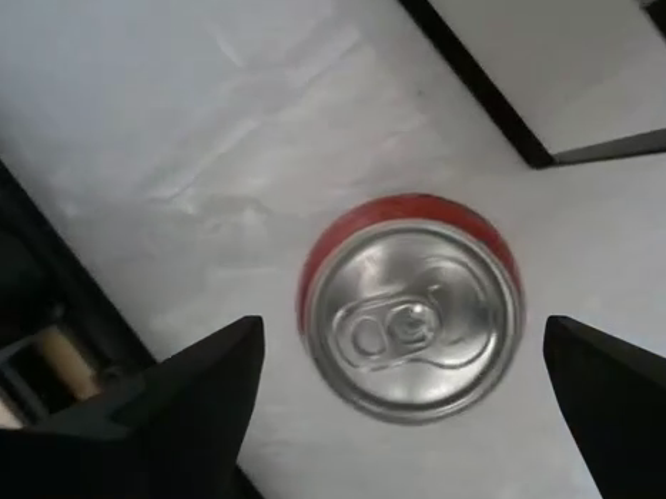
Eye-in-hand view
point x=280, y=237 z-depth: 9.7 inches
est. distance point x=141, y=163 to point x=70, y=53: 2.6 inches
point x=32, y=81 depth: 9.9 inches
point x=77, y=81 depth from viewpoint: 9.8 inches
